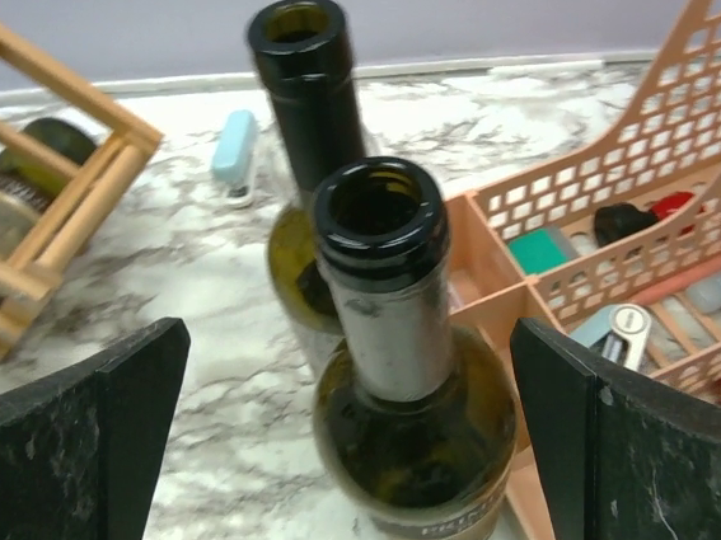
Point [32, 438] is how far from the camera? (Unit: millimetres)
82
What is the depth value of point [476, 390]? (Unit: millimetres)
168
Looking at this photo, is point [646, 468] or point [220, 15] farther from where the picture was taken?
point [220, 15]
